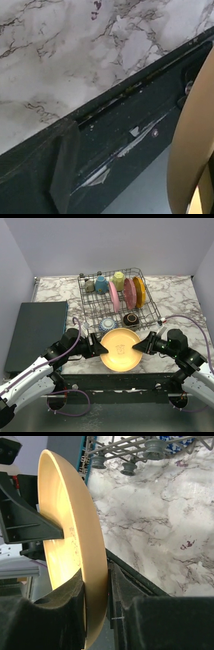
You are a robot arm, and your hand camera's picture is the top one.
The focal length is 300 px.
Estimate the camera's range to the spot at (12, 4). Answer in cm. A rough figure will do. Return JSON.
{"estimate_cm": 23}
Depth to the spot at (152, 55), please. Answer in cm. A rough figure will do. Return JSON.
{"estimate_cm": 38}
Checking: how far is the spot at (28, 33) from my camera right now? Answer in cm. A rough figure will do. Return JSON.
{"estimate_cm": 25}
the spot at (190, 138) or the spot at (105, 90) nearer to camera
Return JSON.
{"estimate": "spot at (190, 138)"}
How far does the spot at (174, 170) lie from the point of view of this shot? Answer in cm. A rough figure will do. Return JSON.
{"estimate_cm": 12}
